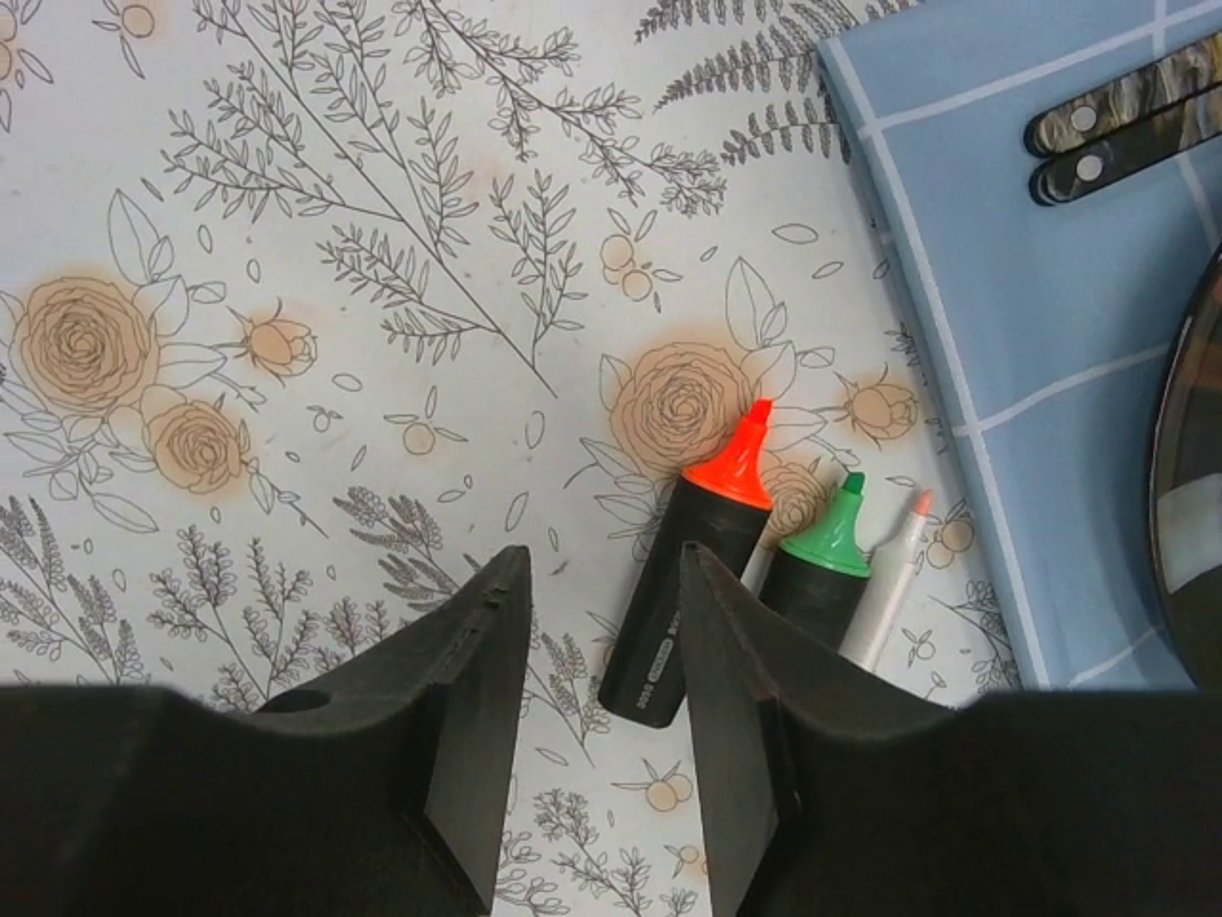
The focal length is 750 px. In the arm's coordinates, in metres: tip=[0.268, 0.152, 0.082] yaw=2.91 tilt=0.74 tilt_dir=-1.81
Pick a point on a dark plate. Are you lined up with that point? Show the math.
Dark plate: pixel (1186, 469)
Spot straight below the gripper: (605, 499)
Gap right in the image ≈ 0.151 m
Gap up in the image ≈ 0.013 m
Image right, in the arm's axes = (cos(yaw), sin(yaw)) = (cos(2.91), sin(2.91)) = (-0.973, 0.230)
Image up, in the arm's axes = (-sin(yaw), cos(yaw)) = (-0.230, -0.973)
Move = gap right · image right + gap up · image up = 0.151 · (-0.973, 0.230) + 0.013 · (-0.230, -0.973) = (-0.150, 0.022) m
New position = tip + move = (0.268, 0.152) + (-0.150, 0.022) = (0.118, 0.174) m
Length of the move = √((-0.150)² + 0.022²) = 0.152 m
Lined up (within 0.02 m)? 0.152 ≥ 0.02, so no
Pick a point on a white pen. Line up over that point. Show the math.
White pen: pixel (892, 564)
Spot straight below the gripper: (605, 499)
Gap right in the image ≈ 0.083 m
Gap up in the image ≈ -0.018 m
Image right, in the arm's axes = (cos(yaw), sin(yaw)) = (cos(2.91), sin(2.91)) = (-0.973, 0.230)
Image up, in the arm's axes = (-sin(yaw), cos(yaw)) = (-0.230, -0.973)
Move = gap right · image right + gap up · image up = 0.083 · (-0.973, 0.230) + (-0.018) · (-0.230, -0.973) = (-0.077, 0.037) m
New position = tip + move = (0.268, 0.152) + (-0.077, 0.037) = (0.191, 0.189) m
Length of the move = √((-0.077)² + 0.037²) = 0.085 m
Already lined up (within 0.02 m)? 0.085 ≥ 0.02, so no
